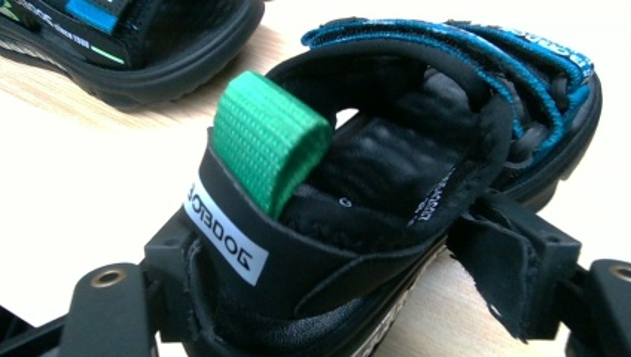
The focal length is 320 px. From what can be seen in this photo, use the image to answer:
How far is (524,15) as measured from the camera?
8.60 inches

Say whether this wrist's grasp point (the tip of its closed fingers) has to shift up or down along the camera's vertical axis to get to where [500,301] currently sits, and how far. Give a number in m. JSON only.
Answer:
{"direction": "down", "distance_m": 0.023}

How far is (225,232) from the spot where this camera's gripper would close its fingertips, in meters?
0.05

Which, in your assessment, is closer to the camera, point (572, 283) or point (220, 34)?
point (572, 283)

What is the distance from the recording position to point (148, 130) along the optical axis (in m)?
0.17

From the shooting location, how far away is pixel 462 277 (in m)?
0.14

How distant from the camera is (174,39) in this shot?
159 mm

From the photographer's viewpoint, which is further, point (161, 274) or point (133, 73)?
point (133, 73)

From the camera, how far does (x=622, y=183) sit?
0.16 metres

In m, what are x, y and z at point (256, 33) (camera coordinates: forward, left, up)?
(0.209, 0.038, 0.094)

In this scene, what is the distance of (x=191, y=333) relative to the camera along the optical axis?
0.07 metres

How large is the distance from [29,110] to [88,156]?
5.2 centimetres

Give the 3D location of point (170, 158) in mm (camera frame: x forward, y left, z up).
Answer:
(167, 75, 10)

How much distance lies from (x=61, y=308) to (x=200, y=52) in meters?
0.13

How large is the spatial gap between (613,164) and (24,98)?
325mm

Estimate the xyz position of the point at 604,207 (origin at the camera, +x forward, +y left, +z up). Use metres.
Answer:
(0.156, -0.141, -0.014)

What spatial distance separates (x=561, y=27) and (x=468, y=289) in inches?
7.59

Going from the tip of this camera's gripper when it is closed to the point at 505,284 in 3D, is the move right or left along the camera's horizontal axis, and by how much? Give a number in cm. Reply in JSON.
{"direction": "right", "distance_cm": 3.5}

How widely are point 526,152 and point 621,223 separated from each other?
11.3cm

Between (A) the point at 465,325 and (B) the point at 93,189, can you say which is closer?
(A) the point at 465,325

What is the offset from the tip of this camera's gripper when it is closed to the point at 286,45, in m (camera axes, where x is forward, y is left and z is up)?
(0.092, 0.027, 0.091)

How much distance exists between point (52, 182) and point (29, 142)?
0.03m

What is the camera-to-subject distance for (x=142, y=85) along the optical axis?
15.9cm

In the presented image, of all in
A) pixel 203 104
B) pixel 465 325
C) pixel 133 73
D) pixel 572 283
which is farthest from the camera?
pixel 203 104

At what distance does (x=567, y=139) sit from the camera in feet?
0.29

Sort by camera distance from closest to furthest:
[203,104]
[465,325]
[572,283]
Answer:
[572,283], [465,325], [203,104]

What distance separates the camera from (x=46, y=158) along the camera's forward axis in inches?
6.57
